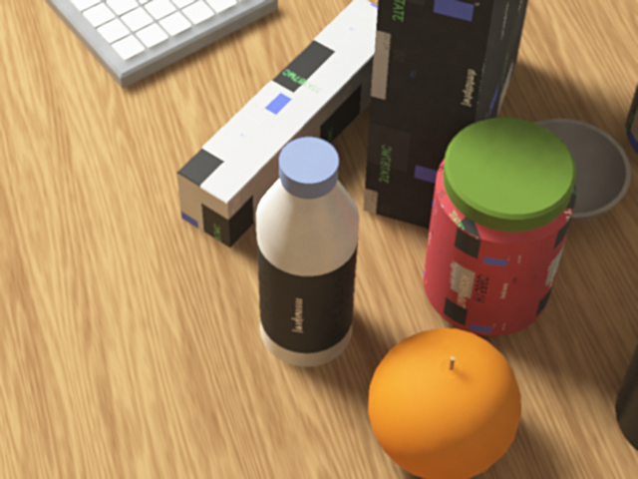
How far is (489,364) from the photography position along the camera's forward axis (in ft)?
2.375

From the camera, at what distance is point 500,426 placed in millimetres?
717

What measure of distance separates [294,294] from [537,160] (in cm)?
15.1

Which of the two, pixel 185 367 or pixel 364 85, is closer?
pixel 185 367

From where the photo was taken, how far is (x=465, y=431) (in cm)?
70.8

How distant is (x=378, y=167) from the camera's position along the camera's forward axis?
832mm

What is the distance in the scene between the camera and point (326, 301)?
0.752 metres

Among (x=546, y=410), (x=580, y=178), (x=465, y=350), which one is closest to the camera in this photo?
(x=465, y=350)

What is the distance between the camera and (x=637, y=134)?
88.7cm

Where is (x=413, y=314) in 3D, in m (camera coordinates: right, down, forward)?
(0.057, 0.045, 0.827)

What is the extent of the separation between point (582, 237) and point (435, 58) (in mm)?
185

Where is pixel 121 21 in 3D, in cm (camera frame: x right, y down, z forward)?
(-13.7, -15.1, 94.8)

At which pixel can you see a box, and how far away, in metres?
(277, 120), 0.853 metres

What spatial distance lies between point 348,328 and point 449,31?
0.185 metres

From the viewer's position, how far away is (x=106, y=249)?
85.1 centimetres

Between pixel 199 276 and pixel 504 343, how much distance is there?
0.621 ft

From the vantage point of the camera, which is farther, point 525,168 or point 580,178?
point 580,178

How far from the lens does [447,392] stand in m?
0.710
